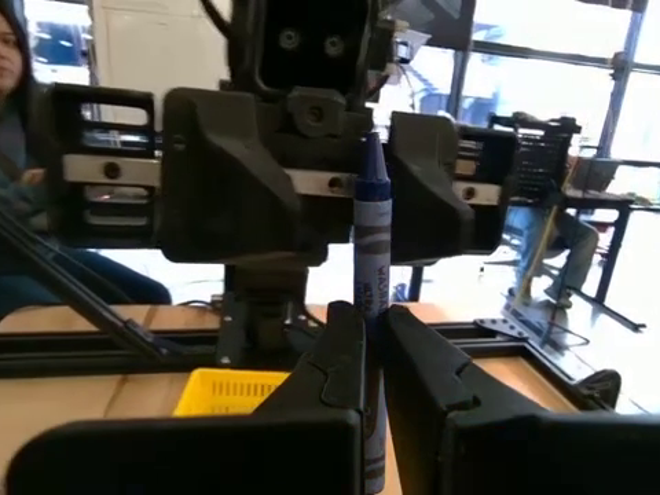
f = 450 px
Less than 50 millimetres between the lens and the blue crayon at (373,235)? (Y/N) N
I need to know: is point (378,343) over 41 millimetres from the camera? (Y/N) Y
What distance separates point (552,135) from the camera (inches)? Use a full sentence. Point (552,135) has a depth from the camera of 88.0 inches.
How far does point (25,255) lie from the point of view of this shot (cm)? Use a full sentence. The z-distance from the camera to point (25,255) is 47.8 centimetres.
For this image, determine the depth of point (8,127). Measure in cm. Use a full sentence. The camera is separated from point (8,127) by 103.5 centimetres.
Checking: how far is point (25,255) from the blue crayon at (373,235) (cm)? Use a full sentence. The actual distance between point (25,255) and the blue crayon at (373,235) is close to 50.6 centimetres.
